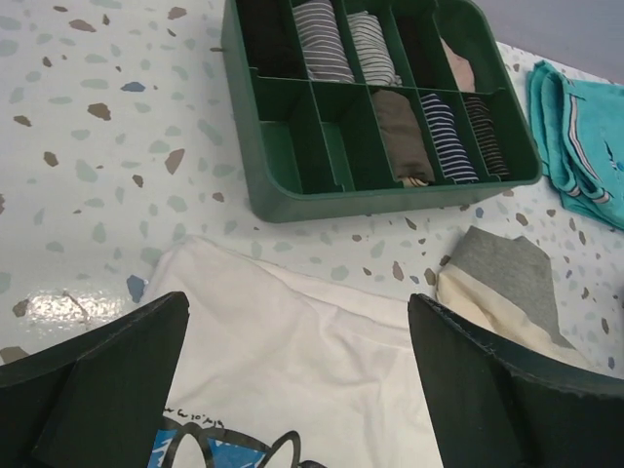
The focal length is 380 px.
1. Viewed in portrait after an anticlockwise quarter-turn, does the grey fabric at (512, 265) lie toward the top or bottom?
top
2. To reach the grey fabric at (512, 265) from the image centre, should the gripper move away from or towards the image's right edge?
towards
